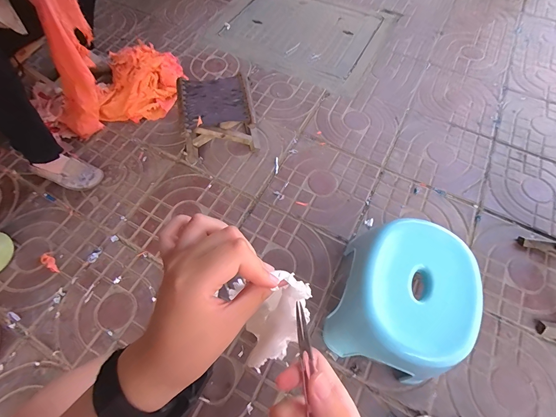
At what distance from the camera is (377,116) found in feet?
3.60

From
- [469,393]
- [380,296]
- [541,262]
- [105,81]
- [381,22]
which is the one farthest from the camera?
[381,22]

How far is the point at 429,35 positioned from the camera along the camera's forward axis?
125.9 cm

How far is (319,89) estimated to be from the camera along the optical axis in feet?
3.83

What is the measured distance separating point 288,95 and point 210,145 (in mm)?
372

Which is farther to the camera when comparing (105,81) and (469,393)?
(105,81)

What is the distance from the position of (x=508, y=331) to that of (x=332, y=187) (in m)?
0.60

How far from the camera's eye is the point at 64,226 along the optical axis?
0.84 meters

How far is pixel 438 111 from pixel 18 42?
135.6 centimetres

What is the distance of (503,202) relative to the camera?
946 mm

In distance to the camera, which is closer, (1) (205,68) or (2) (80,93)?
(2) (80,93)

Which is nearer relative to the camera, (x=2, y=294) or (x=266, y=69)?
(x=2, y=294)

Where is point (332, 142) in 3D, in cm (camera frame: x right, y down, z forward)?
(19.5, -23.7, 105.1)

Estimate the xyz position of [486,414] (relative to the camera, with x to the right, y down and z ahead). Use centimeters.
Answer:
(47.1, 46.3, 68.3)

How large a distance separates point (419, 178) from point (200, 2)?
46.98 inches

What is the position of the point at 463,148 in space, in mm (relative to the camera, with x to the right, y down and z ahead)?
(645, -212, 1029)

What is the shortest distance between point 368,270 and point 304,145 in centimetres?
58.1

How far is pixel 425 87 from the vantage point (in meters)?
1.16

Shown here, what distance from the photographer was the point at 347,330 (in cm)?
63.7

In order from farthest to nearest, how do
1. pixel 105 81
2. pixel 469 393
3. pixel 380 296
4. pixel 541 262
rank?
pixel 105 81, pixel 541 262, pixel 469 393, pixel 380 296

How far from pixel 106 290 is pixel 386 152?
3.175 ft

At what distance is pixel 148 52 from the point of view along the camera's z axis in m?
1.08

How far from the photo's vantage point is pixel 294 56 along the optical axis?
4.090 feet
